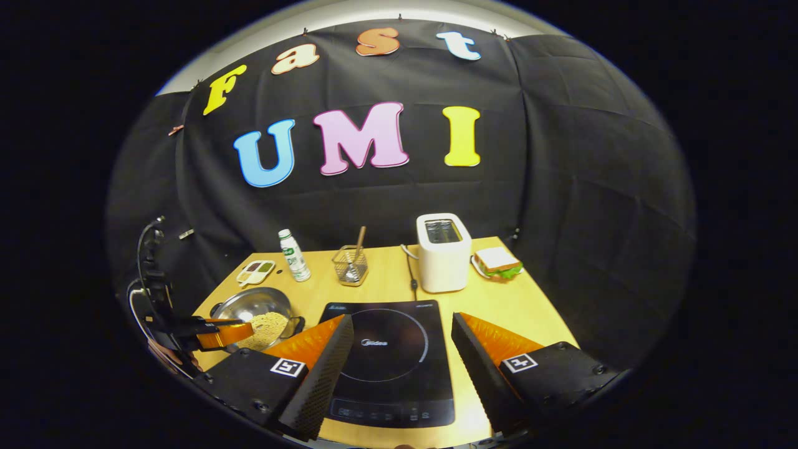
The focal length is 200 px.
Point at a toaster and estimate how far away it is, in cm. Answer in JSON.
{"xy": [444, 237], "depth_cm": 50.5}
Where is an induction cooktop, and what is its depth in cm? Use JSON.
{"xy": [403, 362], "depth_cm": 28.2}
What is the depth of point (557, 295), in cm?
74.2
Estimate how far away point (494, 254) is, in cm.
57.6
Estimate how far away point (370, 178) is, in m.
0.80
